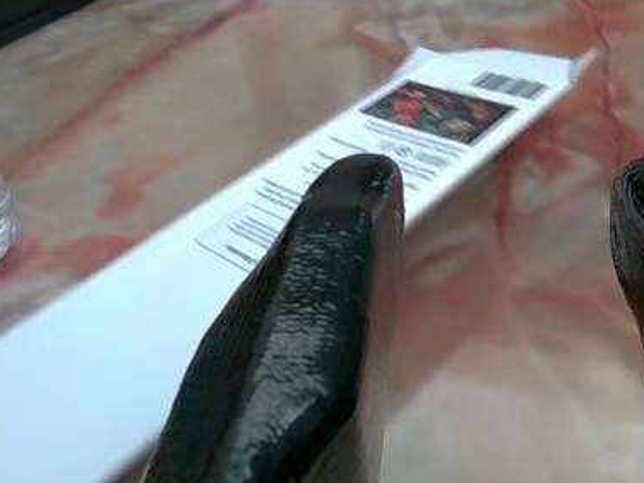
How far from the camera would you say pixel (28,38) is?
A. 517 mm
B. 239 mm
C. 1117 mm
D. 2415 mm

A

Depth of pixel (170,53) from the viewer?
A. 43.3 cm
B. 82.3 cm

A

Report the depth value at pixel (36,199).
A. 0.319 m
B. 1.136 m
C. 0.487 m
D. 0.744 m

A

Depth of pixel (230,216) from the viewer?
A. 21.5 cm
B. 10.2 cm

A

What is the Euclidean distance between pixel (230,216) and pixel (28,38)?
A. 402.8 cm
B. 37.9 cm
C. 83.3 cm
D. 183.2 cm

B

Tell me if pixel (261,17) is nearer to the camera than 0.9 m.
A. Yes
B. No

A

